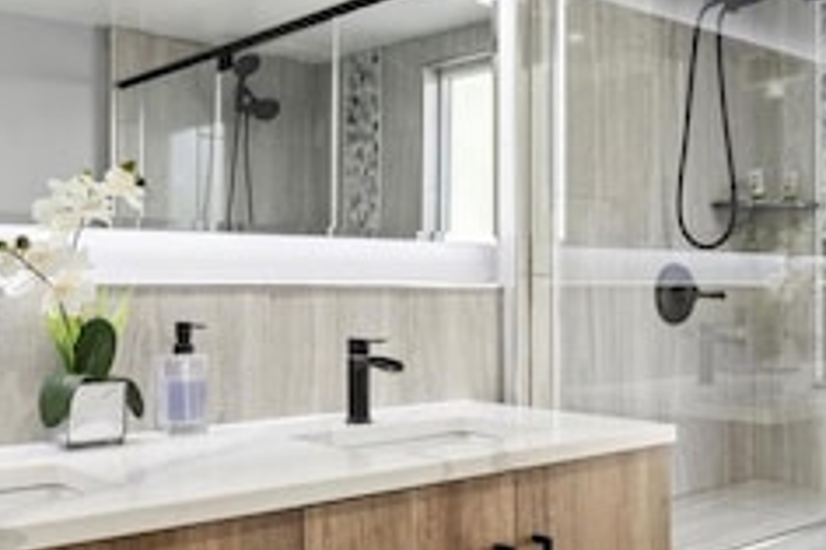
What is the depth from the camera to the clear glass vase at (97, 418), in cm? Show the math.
Edges: (56, 430), (128, 430)
True size parallel to the image plane: about 12.2 cm
Size in pixels = 128 - 56 = 72 px
Focal length: about 990 px
Depth = focal length * true size / size in pixels = 990 * 12.2 / 72 = 167.8 cm
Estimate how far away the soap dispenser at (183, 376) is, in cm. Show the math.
Edges: (184, 320), (183, 432)
True size parallel to the image plane: about 20.9 cm
Size in pixels = sqrt((184 - 183)^2 + (432 - 320)^2) = 112 px
Depth = focal length * true size / size in pixels = 990 * 20.9 / 112 = 184.7 cm
